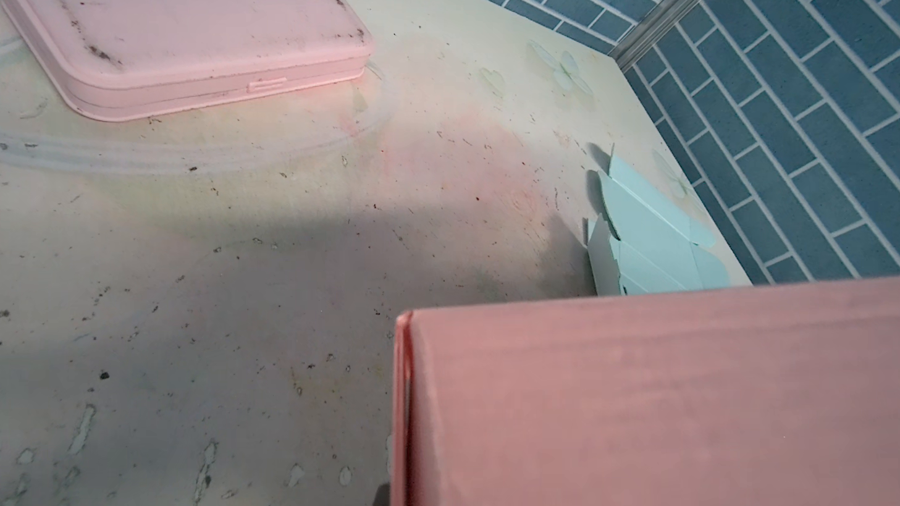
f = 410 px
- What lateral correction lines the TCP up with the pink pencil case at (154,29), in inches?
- Left 5.1 in.
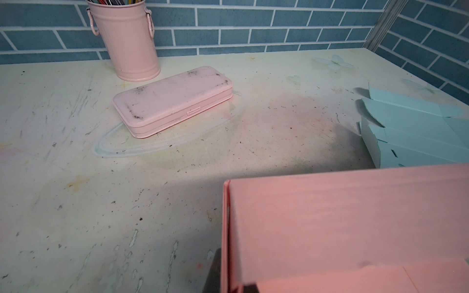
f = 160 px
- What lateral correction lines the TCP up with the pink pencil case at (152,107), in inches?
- Left 4.6 in.
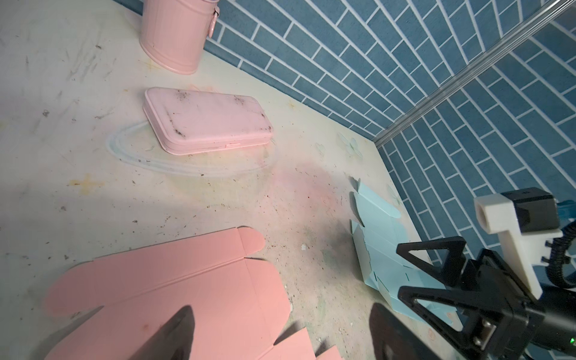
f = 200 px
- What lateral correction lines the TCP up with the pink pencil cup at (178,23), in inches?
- Left 5.6 in.
